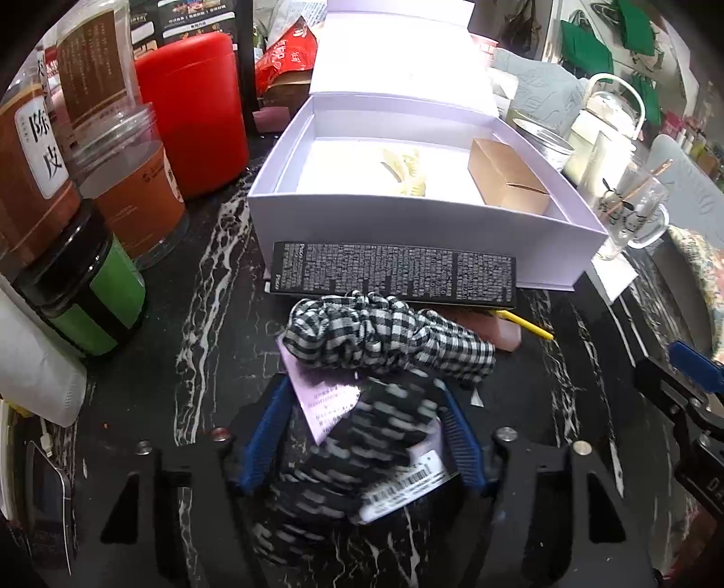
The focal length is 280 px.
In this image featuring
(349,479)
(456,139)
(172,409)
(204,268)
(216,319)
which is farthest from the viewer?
(456,139)

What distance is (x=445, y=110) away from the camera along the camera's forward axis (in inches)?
9.73

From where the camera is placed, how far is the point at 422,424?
0.299ft

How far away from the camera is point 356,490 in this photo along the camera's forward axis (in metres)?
0.09

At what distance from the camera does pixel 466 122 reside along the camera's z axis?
25.7cm

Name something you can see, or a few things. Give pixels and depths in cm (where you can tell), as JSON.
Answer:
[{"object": "polka-dot scrunchie", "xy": [362, 452], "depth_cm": 8.5}, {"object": "open lilac box", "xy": [398, 222], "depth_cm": 12.8}, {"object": "checked scrunchie", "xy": [385, 339], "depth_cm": 9.7}, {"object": "red canister", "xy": [190, 109], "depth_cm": 14.6}, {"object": "black printed carton", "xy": [394, 274], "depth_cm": 12.0}, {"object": "green-labelled jar", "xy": [86, 290]}]

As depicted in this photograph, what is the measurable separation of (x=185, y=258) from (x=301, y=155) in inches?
5.12

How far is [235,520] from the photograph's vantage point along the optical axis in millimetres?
44

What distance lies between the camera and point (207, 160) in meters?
0.19

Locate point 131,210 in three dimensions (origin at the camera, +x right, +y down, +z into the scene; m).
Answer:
(-0.150, -0.063, 0.128)

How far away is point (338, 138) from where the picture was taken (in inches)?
10.90

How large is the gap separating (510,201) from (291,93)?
0.28 m

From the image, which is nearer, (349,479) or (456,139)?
(349,479)

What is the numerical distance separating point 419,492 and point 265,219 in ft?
0.46

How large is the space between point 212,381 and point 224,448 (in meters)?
0.07

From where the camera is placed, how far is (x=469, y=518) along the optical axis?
0.299ft

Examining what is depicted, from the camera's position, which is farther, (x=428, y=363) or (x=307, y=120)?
(x=307, y=120)

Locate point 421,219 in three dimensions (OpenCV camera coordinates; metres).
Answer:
(0.029, -0.042, 0.126)
